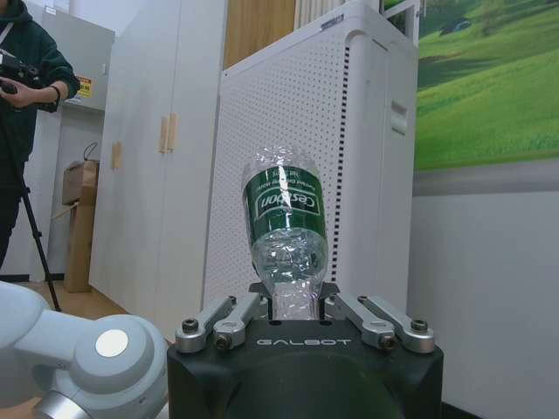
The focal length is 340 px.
Which is farther away in this picture, point 236,185 or point 327,39?
Point 236,185, I'd say.
How far from the camera would you say point 445,48 is? A rough figure will do.
The camera is 112 centimetres from point 445,48.
How far away from the viewer does point 245,68 sit? A rough figure will do.
I'd estimate 104 centimetres.
Could you check if point 169,124 is closer to the camera than 300 centimetres?
Yes
